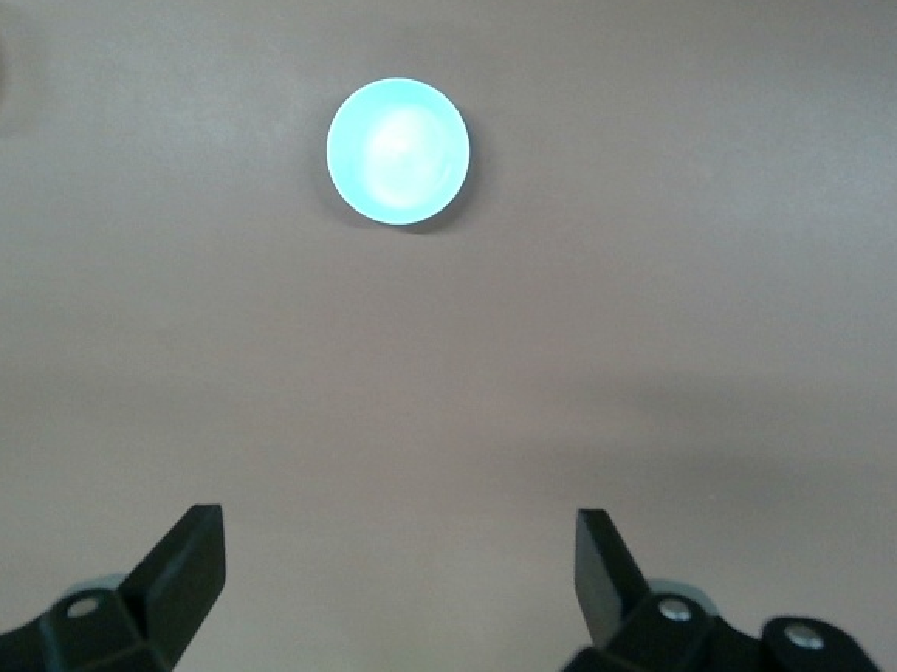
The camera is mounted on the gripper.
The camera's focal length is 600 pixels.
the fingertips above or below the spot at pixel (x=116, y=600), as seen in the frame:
above
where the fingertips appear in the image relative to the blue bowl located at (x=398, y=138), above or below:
below
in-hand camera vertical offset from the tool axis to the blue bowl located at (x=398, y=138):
up by 163 mm
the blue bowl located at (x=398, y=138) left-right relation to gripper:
left
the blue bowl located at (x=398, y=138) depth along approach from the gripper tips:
393 mm
